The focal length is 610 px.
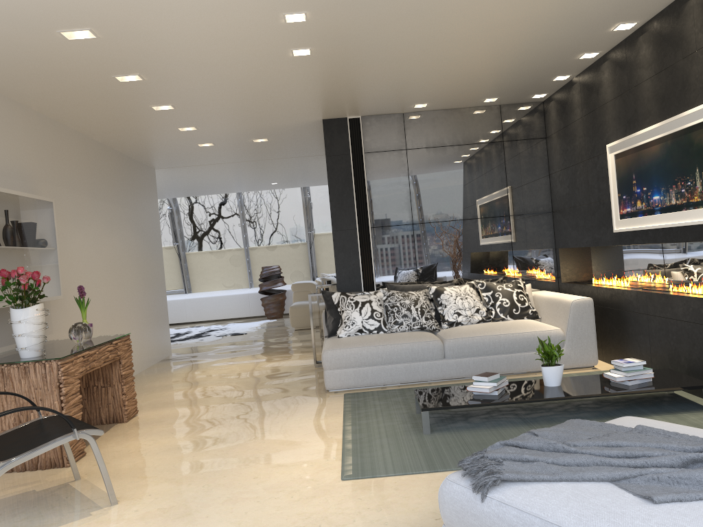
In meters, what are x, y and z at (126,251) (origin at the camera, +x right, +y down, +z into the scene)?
(-2.91, -0.16, 7.88)

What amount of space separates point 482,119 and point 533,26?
251 cm

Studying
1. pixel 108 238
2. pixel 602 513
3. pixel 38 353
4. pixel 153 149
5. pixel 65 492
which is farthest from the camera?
pixel 153 149

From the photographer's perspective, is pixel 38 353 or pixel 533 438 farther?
pixel 38 353

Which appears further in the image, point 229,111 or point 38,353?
point 229,111

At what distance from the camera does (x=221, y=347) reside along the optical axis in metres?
9.81

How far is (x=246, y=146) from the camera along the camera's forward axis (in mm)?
8320

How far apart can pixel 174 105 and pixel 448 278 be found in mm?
3555

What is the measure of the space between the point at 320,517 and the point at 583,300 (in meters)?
3.76

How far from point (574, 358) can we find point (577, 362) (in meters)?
0.05

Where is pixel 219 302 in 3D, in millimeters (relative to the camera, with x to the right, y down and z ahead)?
(-3180, 950, 14652)

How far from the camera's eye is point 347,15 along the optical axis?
4.13m

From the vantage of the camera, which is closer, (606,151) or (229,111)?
(606,151)

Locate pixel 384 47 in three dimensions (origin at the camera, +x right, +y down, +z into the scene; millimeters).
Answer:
(264, -1714, 4818)

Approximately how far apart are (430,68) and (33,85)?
337 cm

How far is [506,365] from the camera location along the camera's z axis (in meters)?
5.77

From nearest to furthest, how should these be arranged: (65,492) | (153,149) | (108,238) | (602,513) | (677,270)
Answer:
(602,513) < (65,492) < (677,270) < (108,238) < (153,149)

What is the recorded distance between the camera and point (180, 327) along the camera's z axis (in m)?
14.0

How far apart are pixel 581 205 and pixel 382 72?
2530 millimetres

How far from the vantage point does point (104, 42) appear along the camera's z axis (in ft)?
13.9

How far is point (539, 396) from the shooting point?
13.8ft

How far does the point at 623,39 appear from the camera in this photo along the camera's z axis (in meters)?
5.15

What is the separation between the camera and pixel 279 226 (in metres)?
14.8
